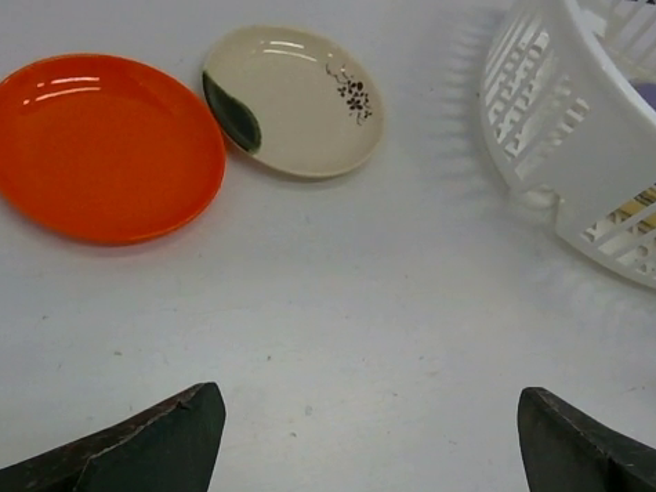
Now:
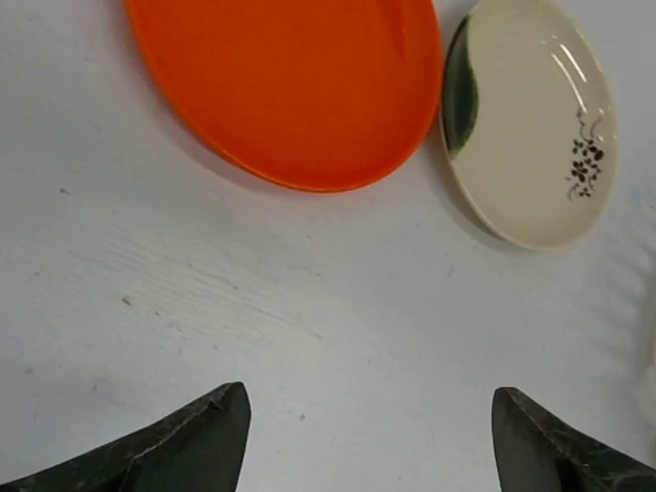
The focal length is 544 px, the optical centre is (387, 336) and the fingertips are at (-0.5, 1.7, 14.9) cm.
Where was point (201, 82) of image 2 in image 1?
[74, 212]
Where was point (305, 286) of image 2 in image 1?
[217, 284]
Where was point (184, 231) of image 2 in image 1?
[124, 297]
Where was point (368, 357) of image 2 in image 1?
[287, 300]
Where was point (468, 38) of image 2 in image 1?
[216, 82]
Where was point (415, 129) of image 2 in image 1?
[215, 154]
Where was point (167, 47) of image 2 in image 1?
[42, 205]
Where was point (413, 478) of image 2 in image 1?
[375, 355]
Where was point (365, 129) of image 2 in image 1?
[186, 174]
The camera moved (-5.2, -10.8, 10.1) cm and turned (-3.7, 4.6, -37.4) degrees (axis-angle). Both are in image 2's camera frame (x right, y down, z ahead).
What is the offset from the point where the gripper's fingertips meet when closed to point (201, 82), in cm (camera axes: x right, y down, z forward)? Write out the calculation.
Same point in image 1: (74, 212)
Lens distortion: small
With the camera's turn undone = (74, 212) rotated by (3.7, -4.6, 37.4) degrees = (171, -22)
Disparity in y = -22 − 82 = -104 px
Pixels from centre = -22 − 336 = -358 px
Depth = (focal length × move down − pixels from centre × move ahead) / disparity = (544 × (-10.8) − (-358) × 10.1) / (-104) = (-5875.2 − (-3615.8)) / (-104) = -2259.4 / (-104) = 21.7 cm
Right of the camera = (x − centre x) × depth / focal length = (201 − 387) × 21.7 / 544 = -7.4 cm
Down from the camera = (y − centre y) × depth / focal length = (82 − 336) × 21.7 / 544 = -10.1 cm
From the fingertips = (right, down, depth) − fingertips = (-7.4, -10.1, 21.7) − (-0.5, 1.7, 14.9) = (-6.9, -11.8, 6.8) cm
Between the fingers? no
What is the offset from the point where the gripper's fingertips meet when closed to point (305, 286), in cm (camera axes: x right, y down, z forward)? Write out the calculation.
Same point in image 1: (217, 284)
Lens distortion: small
With the camera's turn undone = (217, 284) rotated by (3.7, -4.6, 37.4) degrees = (249, 138)
Disparity in y = 138 − 286 = -148 px
Pixels from centre = 138 − 336 = -198 px
Depth = (focal length × move down − pixels from centre × move ahead) / disparity = (544 × (-10.8) − (-198) × 10.1) / (-148) = (-5875.2 − (-1999.8)) / (-148) = -3875.4 / (-148) = 26.2 cm
Right of the camera = (x − centre x) × depth / focal length = (305 − 387) × 26.2 / 544 = -3.9 cm
Down from the camera = (y − centre y) × depth / focal length = (286 − 336) × 26.2 / 544 = -2.4 cm
From the fingertips = (right, down, depth) − fingertips = (-3.9, -2.4, 26.2) − (-0.5, 1.7, 14.9) = (-3.4, -4.1, 11.3) cm
Between the fingers? no
